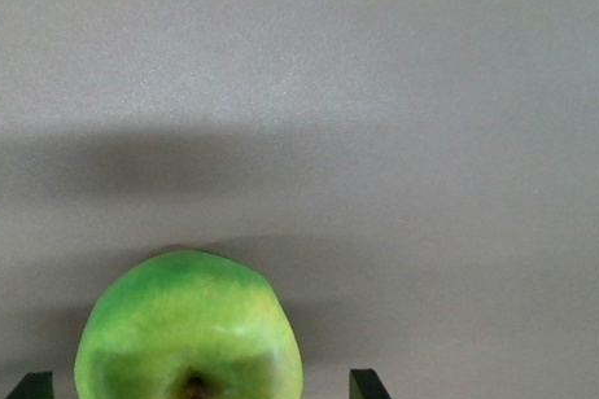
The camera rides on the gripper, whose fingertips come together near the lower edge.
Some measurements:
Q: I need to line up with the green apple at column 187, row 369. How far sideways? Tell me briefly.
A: From here, 0.5cm left.
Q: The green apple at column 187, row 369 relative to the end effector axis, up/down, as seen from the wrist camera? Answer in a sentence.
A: Offset is 0.3cm up.
